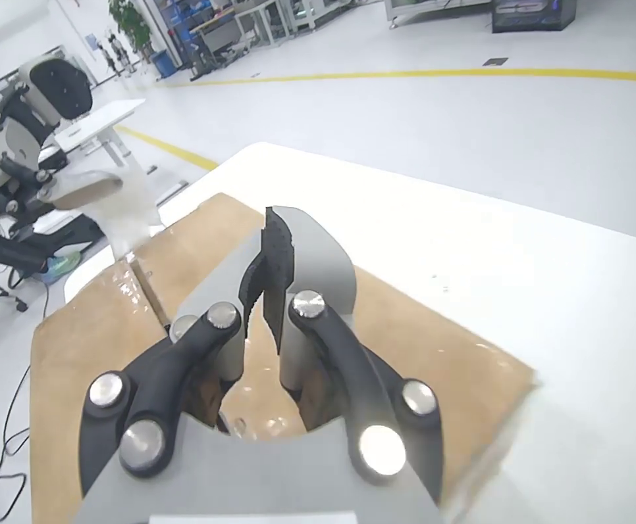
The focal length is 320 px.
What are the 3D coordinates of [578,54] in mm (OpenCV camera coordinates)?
(1481, -1156, 1741)

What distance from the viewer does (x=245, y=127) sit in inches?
100.39

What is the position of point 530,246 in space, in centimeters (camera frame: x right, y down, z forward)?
(23.5, -1.8, 37.5)

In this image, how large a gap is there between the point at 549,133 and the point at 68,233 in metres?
2.589

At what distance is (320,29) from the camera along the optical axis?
409.0cm

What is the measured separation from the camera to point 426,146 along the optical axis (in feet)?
5.273

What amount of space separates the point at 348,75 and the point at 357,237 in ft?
8.718

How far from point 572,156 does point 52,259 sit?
2687mm

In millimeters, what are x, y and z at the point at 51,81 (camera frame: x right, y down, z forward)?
(-224, -151, 216)

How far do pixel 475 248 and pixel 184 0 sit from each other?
656.8 cm

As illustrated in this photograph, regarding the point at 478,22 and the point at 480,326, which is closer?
the point at 480,326

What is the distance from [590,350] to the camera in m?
0.294

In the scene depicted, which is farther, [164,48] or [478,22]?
[164,48]

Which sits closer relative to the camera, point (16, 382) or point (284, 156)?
point (284, 156)

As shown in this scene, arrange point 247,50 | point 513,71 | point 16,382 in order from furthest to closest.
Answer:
point 247,50, point 513,71, point 16,382

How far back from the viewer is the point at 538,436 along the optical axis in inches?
10.51

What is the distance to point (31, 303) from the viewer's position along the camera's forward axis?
1678mm

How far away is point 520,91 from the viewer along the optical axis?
167.6cm

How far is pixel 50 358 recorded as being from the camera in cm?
24.7

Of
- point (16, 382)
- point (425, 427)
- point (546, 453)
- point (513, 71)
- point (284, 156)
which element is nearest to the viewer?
point (425, 427)

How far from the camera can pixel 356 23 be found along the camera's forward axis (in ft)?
12.123

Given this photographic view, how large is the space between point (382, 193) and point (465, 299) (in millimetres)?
219

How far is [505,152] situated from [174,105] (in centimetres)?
401.5
